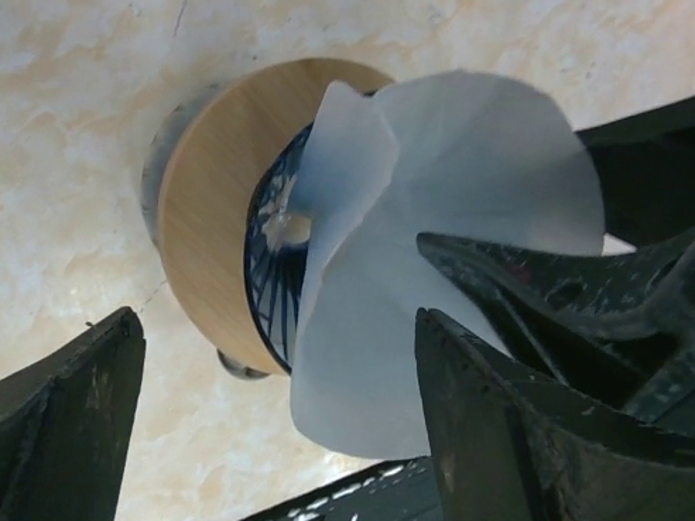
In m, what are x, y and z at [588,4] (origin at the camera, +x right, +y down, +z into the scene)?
(0.150, -0.161, 0.398)

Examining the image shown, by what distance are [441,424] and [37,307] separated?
23.3 cm

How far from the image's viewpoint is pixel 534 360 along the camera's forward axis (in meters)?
0.16

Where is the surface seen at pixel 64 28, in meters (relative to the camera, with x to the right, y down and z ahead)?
(-0.130, -0.107, 0.265)

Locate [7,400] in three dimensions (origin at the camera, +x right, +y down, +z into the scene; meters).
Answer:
(-0.050, 0.021, 0.084)

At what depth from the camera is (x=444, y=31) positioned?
0.35m

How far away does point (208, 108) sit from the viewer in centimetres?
19.8

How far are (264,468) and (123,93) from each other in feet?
0.75

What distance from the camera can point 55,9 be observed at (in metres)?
0.26

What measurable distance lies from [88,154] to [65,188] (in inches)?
0.77

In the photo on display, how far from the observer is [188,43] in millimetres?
292

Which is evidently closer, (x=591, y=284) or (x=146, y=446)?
(x=591, y=284)

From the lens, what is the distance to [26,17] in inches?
10.11

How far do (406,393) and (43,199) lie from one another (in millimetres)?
198

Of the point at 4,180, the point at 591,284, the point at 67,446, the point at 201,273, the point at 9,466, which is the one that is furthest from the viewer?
the point at 4,180

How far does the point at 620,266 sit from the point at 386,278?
76mm

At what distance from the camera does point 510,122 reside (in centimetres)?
17.1

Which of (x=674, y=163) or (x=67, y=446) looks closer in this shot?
(x=67, y=446)

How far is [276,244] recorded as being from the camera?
0.551 ft

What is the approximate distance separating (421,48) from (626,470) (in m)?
0.32

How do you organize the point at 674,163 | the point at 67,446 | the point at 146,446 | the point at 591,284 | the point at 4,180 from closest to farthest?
the point at 67,446, the point at 591,284, the point at 674,163, the point at 4,180, the point at 146,446

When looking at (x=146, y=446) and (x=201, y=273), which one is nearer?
(x=201, y=273)

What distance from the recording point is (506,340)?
0.17 metres
